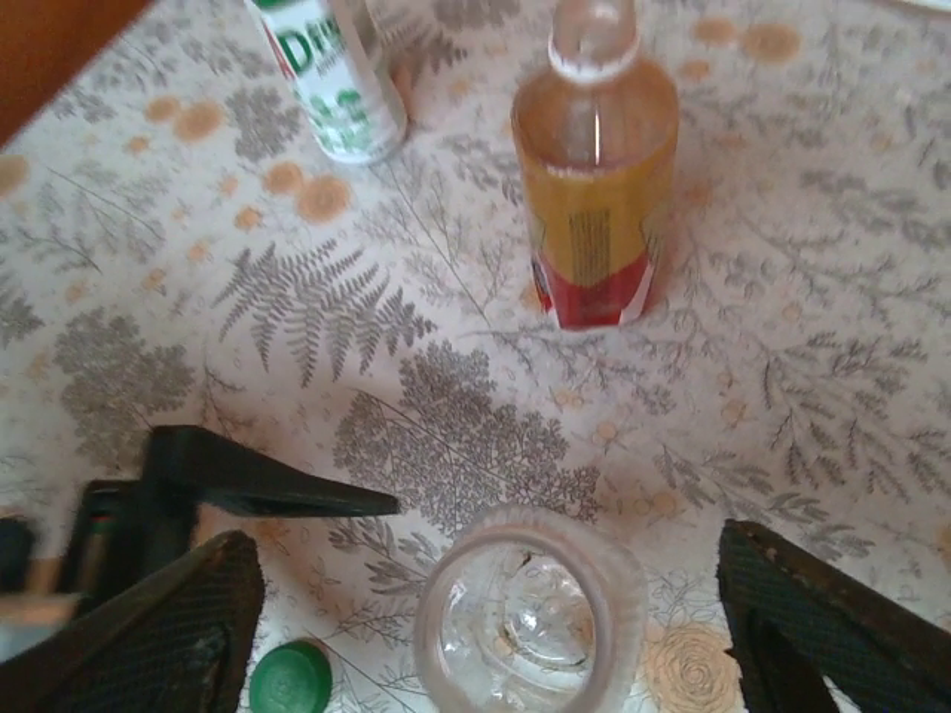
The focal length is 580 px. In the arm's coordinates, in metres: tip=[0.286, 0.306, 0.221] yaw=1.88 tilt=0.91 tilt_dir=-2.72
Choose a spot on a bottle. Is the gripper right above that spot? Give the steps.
Bottle: pixel (596, 122)
Where the gripper would land: (552, 602)
Gap right in the image ≈ 0.034 m
Gap up in the image ≈ 0.151 m
Image right, in the arm's axes = (cos(yaw), sin(yaw)) = (cos(1.88), sin(1.88)) = (-0.304, 0.953)
Image up, in the arm's axes = (-sin(yaw), cos(yaw)) = (-0.953, -0.304)
Move = gap right × image right + gap up × image up = 0.034 × (-0.304, 0.953) + 0.151 × (-0.953, -0.304) = (-0.154, -0.014) m
Goal = tip + move = (0.286, 0.306) + (-0.154, -0.014) = (0.132, 0.292) m
Distance to move = √((-0.154)² + (-0.014)²) = 0.155 m
Lined up (within 0.02 m)? 0.155 ≥ 0.02, so no
